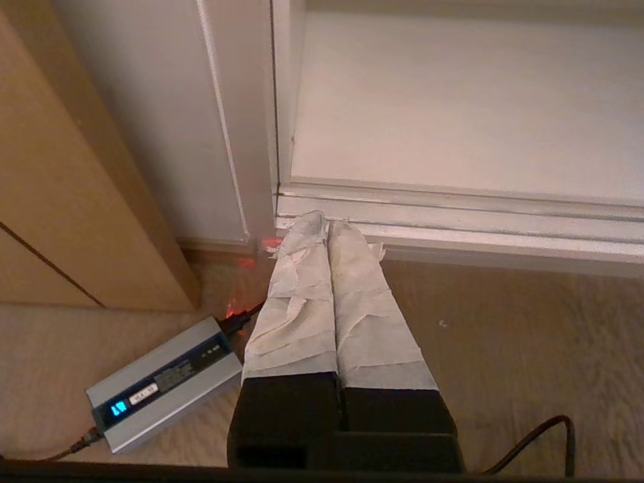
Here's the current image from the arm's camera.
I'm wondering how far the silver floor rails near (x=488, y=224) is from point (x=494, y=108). 24.4cm
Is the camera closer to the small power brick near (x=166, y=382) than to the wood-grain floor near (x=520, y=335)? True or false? True
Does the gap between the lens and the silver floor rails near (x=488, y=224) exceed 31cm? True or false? True
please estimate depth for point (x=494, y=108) 84.4cm
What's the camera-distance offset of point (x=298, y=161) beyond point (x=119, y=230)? 33.8cm
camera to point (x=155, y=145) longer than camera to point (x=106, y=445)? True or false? False
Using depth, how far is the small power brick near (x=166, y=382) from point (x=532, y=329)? 58.5cm
